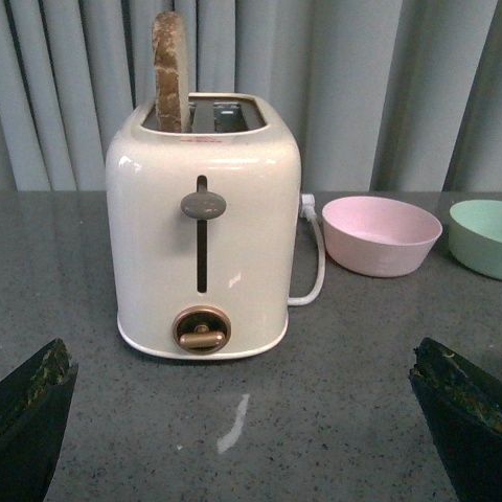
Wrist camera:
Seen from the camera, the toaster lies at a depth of 222 mm.
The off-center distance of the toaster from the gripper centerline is 7 mm to the left.
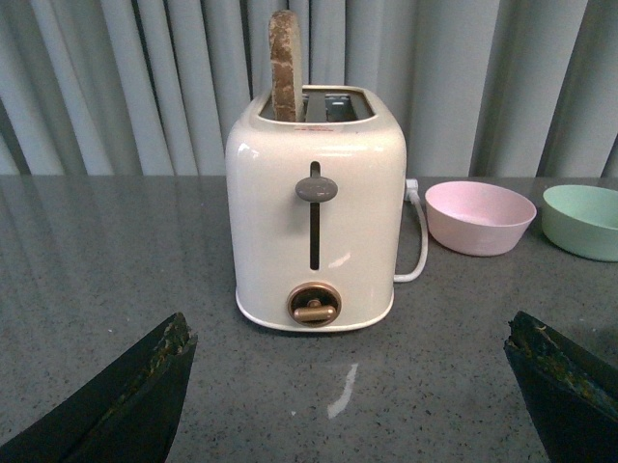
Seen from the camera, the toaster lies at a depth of 221 mm.
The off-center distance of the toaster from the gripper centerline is 6 mm to the left.
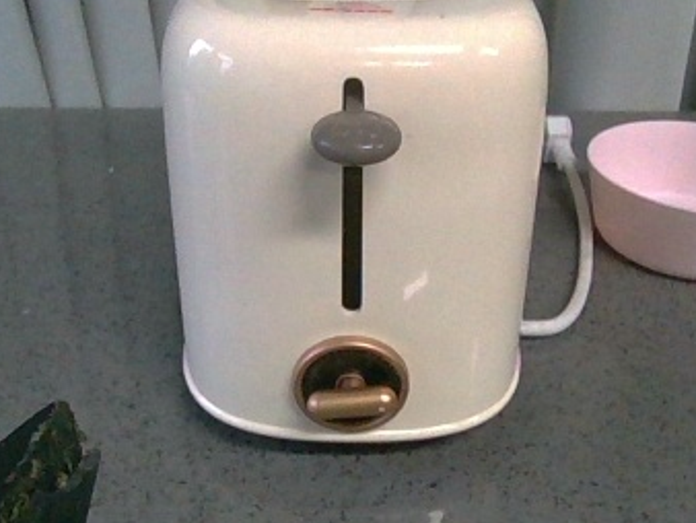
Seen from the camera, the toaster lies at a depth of 221 mm.
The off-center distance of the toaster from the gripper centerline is 6 mm to the left.
